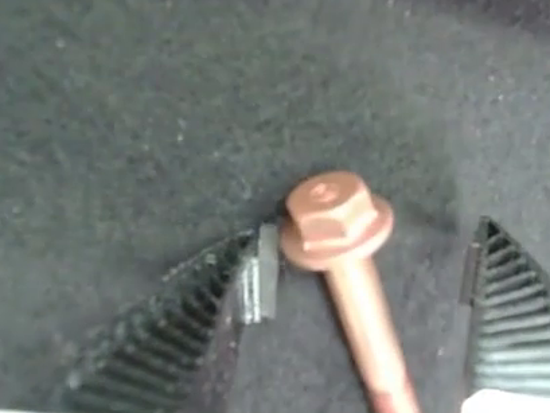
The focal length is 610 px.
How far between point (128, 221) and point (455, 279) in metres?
0.08

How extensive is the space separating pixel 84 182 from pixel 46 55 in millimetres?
25

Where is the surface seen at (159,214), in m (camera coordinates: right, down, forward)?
(-0.023, 0.002, 0.126)

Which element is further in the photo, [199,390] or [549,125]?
[549,125]

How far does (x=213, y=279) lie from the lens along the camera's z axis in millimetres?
110

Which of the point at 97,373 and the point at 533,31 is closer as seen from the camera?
the point at 97,373

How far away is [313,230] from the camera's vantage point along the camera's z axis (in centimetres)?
12.0

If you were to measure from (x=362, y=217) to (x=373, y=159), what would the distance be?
16mm

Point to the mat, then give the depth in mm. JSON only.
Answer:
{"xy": [100, 41], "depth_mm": 113}

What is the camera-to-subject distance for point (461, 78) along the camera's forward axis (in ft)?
0.41

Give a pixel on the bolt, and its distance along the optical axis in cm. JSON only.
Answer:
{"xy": [355, 336], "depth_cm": 13.4}

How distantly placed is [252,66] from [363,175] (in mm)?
34

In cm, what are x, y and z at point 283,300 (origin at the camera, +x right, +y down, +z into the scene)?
(0.2, 2.1, 13.7)

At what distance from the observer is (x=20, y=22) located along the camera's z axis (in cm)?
11.0

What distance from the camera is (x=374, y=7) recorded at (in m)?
0.12

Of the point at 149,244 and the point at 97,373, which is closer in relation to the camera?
the point at 97,373

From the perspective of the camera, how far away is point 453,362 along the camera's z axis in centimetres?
15.2

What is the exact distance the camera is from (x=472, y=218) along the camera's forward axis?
13.9 centimetres

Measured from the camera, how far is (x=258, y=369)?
0.466 feet
